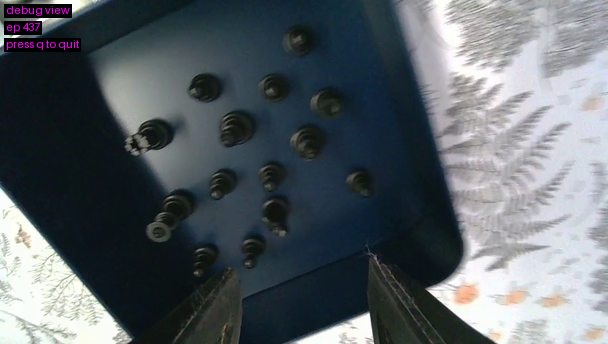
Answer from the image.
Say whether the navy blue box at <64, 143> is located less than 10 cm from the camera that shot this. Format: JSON {"result": false}
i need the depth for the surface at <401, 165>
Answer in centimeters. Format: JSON {"result_cm": 20.0}
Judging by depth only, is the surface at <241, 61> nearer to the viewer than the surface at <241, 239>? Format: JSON {"result": true}
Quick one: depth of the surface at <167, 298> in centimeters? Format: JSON {"result_cm": 20.2}
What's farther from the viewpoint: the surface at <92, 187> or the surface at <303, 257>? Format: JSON {"result": "surface at <303, 257>"}
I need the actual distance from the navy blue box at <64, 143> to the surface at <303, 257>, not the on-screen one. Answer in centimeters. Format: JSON {"result_cm": 16.3}
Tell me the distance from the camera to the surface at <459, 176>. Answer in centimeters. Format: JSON {"result_cm": 21.0}
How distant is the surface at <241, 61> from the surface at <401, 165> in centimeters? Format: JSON {"result_cm": 11.8}
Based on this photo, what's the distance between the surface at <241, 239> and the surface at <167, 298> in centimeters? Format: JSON {"result_cm": 6.1}
